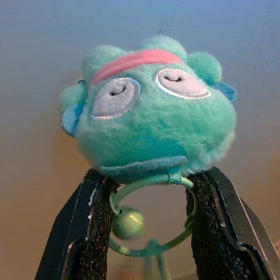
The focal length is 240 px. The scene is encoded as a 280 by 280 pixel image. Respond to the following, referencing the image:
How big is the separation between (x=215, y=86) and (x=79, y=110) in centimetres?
7.2

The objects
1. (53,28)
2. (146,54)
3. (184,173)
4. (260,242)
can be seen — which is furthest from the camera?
(53,28)

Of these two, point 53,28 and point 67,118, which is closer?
point 67,118

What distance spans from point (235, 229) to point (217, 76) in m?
0.08

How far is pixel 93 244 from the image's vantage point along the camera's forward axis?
2.79 inches

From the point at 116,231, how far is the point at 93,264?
2.8 centimetres

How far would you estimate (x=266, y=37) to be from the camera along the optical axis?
0.679ft

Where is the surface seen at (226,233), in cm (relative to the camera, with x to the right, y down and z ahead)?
(2.5, 2.7, 7.0)

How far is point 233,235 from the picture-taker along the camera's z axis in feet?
0.23

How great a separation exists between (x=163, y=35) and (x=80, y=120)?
12.0 cm

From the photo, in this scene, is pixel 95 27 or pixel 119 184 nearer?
pixel 119 184

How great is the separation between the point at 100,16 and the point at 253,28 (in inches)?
4.93

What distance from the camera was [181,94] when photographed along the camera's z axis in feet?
0.29

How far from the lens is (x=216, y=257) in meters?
0.07

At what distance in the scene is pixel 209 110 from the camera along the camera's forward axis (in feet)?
0.29

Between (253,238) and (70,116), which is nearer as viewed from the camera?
(253,238)

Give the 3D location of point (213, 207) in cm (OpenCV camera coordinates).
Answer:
(2.3, 2.1, 7.7)

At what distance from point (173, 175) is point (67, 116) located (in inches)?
2.00

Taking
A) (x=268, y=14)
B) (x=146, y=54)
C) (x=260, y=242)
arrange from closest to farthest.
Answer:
(x=260, y=242) < (x=146, y=54) < (x=268, y=14)

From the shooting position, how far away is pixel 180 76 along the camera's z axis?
9.7cm

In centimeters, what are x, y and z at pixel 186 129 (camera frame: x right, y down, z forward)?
(1.6, -0.4, 8.3)

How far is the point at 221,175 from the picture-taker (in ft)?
0.28

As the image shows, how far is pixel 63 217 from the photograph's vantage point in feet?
0.24
